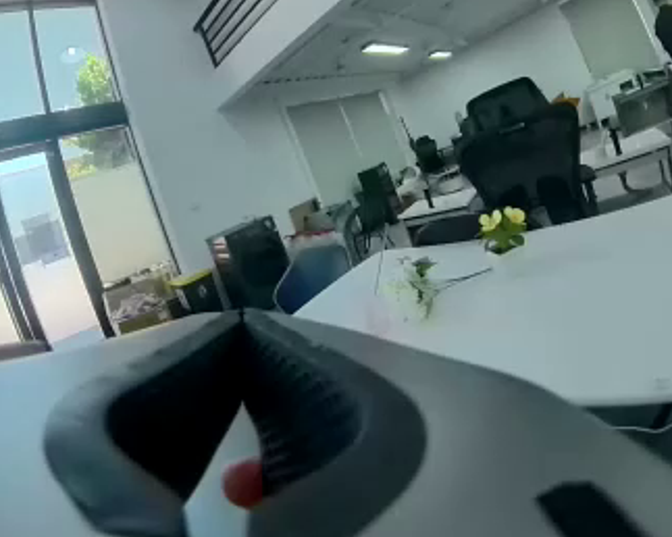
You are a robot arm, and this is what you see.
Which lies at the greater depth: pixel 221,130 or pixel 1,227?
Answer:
Pixel 221,130
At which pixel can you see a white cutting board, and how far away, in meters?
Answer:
Can't see any white cutting board
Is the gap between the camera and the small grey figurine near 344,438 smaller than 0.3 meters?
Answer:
Not in the image
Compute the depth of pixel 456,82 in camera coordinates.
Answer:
4.95 meters
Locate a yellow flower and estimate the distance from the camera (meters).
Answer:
500,227, 0.67 meters
